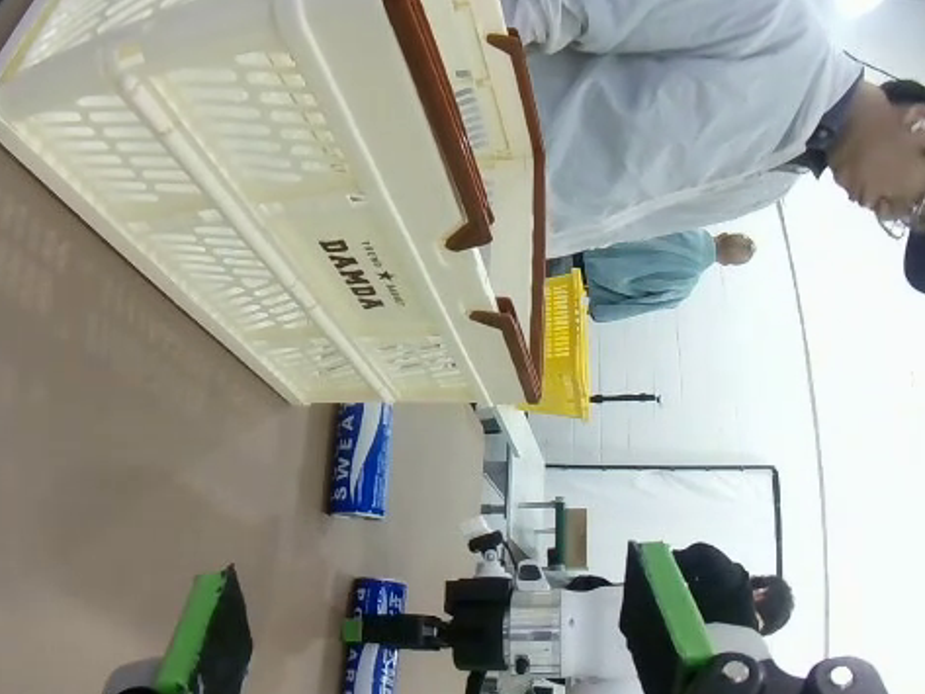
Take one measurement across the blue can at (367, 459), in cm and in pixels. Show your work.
Actual size ≈ 5.1 cm
Endpoints: (333, 458), (387, 461)
Size in pixels = √((387 - 333)² + (461 - 458)²) = 54 px
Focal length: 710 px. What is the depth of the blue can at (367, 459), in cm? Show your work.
Distance = focal length × actual size / size in pixels = 710 × 5.1 / 54 = 67.1 cm
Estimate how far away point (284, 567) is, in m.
0.573
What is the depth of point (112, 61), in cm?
24.3
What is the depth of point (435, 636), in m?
0.645
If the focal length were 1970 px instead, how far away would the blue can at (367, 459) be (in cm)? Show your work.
Distance = focal length × actual size / size in pixels = 1970 × 5.1 / 54 = 186.1 cm
